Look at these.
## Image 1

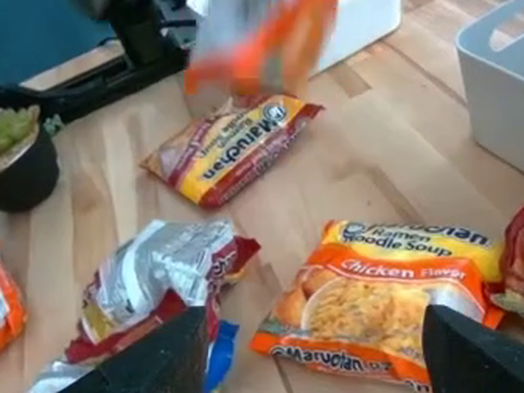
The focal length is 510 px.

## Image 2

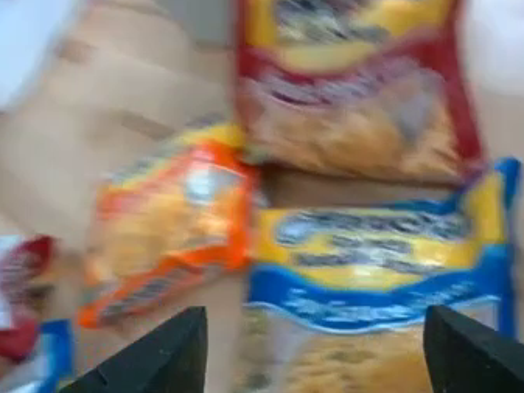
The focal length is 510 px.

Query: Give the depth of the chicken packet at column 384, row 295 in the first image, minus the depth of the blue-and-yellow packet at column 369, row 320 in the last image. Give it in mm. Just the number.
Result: 72
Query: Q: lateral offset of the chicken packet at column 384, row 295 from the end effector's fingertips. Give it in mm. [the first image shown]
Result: right 44
